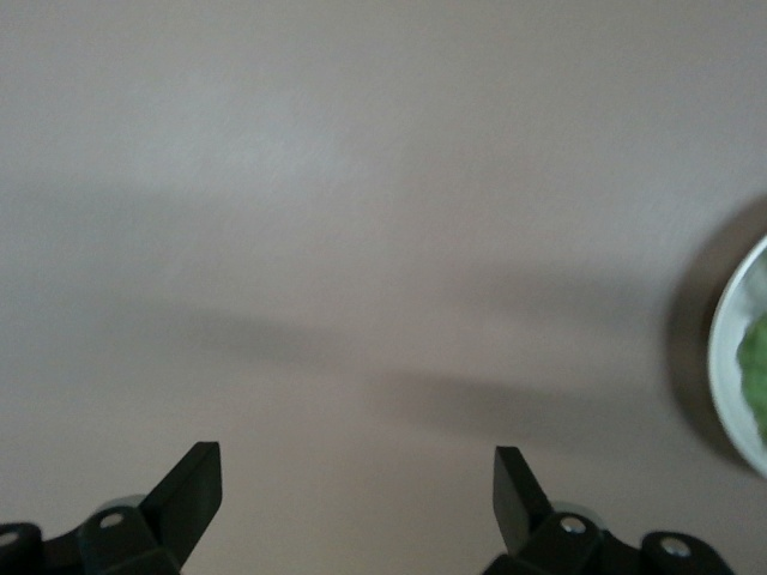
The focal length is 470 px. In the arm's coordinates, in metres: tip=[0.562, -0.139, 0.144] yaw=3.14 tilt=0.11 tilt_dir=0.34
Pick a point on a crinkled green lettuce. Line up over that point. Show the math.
Crinkled green lettuce: pixel (749, 358)
Going straight down, the gripper lands at: (394, 357)
Gap right in the picture ~ 0.217 m
Gap up in the picture ~ 0.002 m
Picture right, in the arm's axes = (cos(yaw), sin(yaw)) = (cos(3.14), sin(3.14)) = (-1.000, 0.002)
Picture up, in the arm's axes = (-sin(yaw), cos(yaw)) = (-0.002, -1.000)
Move = gap right * picture right + gap up * picture up = 0.217 * (-1.000, 0.002) + 0.002 * (-0.002, -1.000) = (-0.217, -0.002) m
Goal = tip + move = (0.562, -0.139) + (-0.217, -0.002) = (0.345, -0.141) m
Distance to move = sqrt((-0.217)**2 + (-0.002)**2) = 0.217 m
Lined up to begin with (within 0.02 m)? 0.217 >= 0.02, so no
